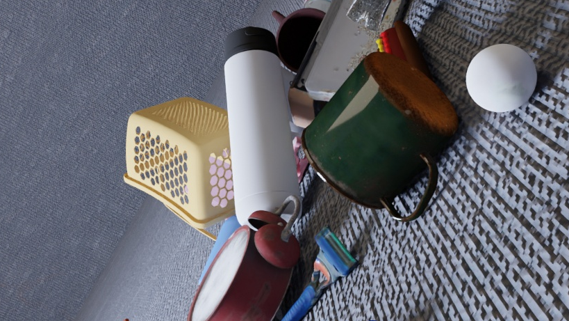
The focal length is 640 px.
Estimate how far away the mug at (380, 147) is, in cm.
44.7
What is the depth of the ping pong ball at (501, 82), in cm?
37.9
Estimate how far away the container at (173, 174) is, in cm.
84.2
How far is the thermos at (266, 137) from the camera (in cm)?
70.8
